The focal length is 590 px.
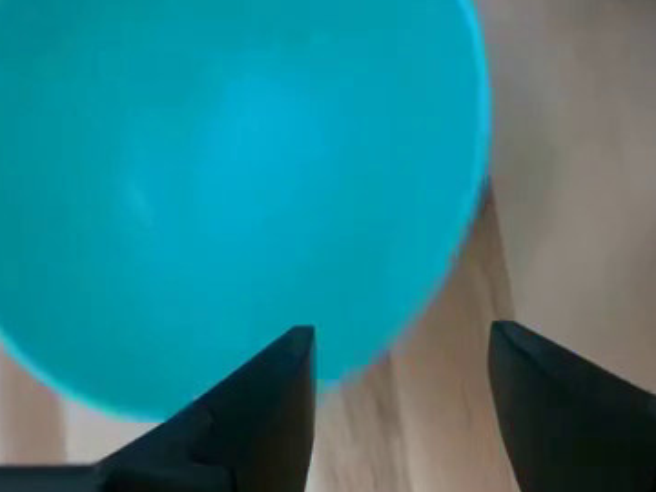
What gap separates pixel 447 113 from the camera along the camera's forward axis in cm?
15.6

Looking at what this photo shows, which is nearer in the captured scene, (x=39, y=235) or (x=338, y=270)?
(x=39, y=235)

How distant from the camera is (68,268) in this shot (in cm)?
18.2

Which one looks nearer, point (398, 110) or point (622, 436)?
point (622, 436)

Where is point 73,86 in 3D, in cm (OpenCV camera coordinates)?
(-8.0, -5.0, 18.8)

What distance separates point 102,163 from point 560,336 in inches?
6.37

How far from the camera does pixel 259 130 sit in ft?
0.70

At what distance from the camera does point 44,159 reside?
18.3cm

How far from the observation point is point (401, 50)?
0.547 ft

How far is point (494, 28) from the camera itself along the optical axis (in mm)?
207

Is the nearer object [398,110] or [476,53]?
[476,53]

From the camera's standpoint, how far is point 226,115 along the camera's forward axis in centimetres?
21.3

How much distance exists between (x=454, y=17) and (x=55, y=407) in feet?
0.67

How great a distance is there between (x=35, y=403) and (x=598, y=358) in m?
0.21

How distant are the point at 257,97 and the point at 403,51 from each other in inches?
2.53

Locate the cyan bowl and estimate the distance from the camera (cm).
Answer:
[212, 150], 21.5 cm

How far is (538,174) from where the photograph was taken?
198 millimetres

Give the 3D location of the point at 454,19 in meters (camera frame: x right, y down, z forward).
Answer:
(0.031, -0.055, 0.142)
